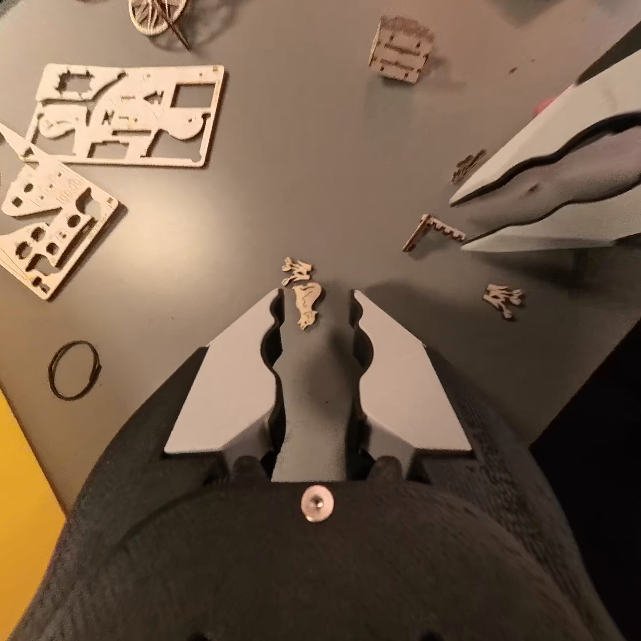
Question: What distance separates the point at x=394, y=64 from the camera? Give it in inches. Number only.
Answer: 7.4

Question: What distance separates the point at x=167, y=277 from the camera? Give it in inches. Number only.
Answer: 7.6

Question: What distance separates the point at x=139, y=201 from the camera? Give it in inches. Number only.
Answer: 8.1

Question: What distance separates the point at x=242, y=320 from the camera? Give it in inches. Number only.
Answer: 4.2

